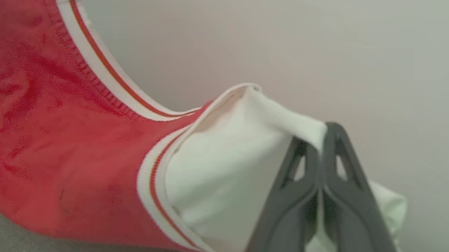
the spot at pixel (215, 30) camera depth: 0.411 metres
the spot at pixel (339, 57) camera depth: 0.346 metres
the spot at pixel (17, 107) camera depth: 0.270 metres
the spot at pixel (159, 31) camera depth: 0.454 metres
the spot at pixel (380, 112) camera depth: 0.347 metres
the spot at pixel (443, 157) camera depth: 0.331 metres
